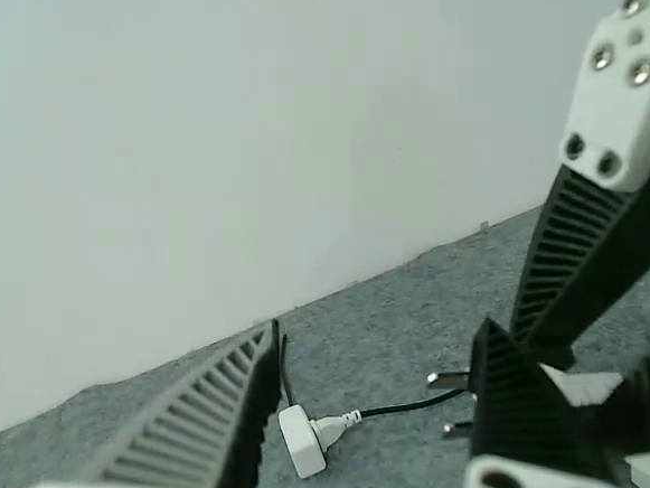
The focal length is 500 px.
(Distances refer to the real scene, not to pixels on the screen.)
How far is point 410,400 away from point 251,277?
8.72 inches

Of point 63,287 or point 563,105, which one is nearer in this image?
point 63,287

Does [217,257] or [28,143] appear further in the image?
[217,257]

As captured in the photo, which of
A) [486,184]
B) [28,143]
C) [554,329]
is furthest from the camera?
[486,184]

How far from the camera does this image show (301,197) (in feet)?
1.76

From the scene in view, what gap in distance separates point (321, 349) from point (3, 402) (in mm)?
305

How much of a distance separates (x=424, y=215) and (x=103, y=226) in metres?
0.35

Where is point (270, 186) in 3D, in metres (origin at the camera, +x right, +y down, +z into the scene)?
(-0.056, -0.059, 0.520)

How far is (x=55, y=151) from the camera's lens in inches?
17.33

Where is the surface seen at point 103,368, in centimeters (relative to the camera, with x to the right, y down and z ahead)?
(-22.2, 12.5, 50.8)

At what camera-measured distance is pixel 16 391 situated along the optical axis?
1.579 feet

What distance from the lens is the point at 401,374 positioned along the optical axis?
430 millimetres

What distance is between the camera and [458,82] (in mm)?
567

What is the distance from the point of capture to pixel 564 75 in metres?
0.62

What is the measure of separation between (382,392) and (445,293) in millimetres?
147

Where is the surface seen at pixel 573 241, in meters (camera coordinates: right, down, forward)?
(0.061, -0.001, 0.123)

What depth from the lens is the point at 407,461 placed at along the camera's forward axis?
35.1 centimetres

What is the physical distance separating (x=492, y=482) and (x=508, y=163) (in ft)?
1.97

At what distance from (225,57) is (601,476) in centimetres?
46.9

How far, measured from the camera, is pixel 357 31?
512 millimetres

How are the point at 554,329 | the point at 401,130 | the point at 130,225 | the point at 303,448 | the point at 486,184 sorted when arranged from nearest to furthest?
the point at 554,329, the point at 303,448, the point at 130,225, the point at 401,130, the point at 486,184

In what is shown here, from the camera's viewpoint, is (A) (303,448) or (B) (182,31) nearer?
(A) (303,448)

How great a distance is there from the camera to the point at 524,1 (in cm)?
57.0
